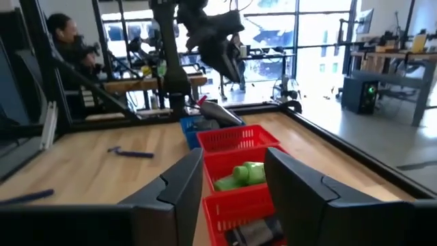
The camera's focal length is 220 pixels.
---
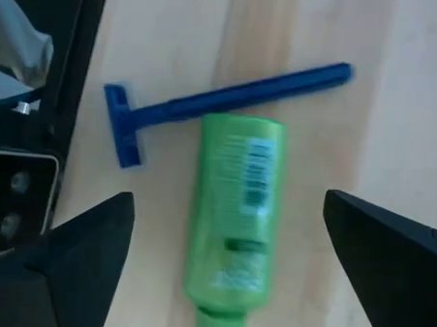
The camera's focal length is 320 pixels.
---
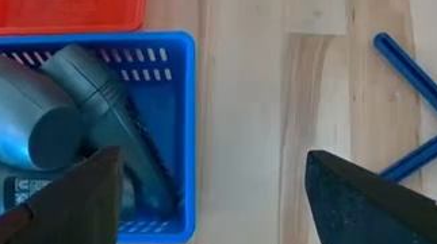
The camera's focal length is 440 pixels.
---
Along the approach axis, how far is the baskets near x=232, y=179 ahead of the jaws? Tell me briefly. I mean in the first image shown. Roughly 0.217 m.
